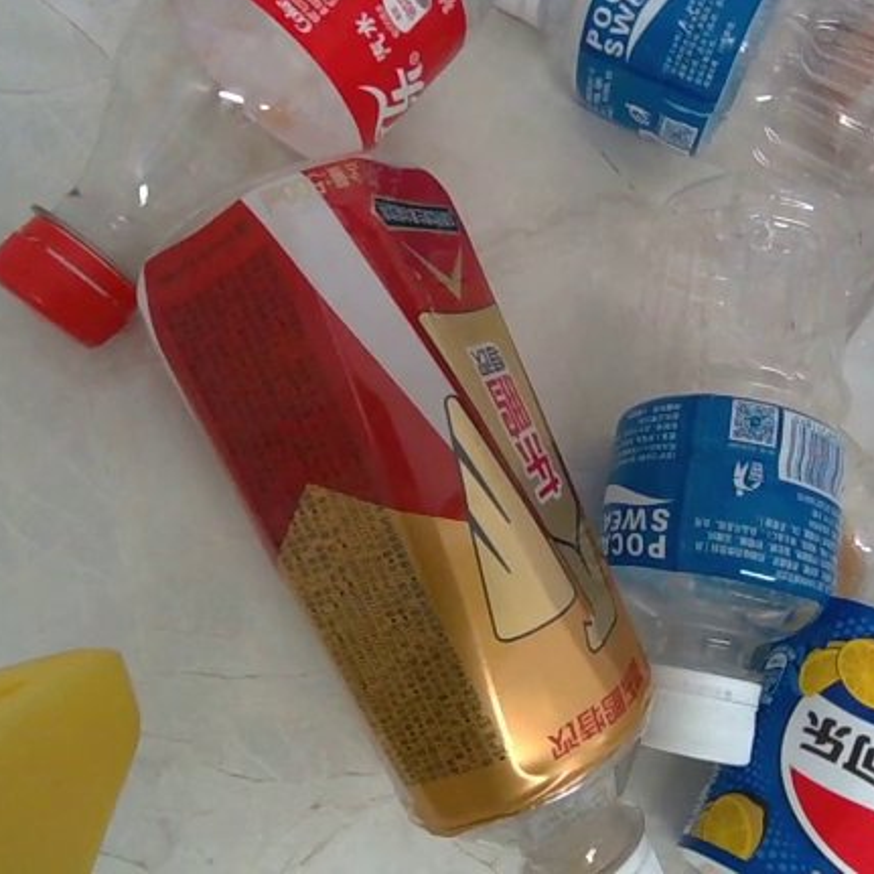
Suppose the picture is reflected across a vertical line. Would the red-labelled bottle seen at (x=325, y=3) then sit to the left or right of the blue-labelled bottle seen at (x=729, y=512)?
Right
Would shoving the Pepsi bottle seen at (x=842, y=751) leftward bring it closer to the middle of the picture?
Yes
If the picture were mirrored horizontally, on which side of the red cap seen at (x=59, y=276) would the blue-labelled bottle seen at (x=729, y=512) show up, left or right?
Left
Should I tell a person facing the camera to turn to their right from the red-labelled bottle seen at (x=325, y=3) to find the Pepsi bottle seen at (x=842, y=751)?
No
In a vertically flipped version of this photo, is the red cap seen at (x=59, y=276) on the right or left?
Left
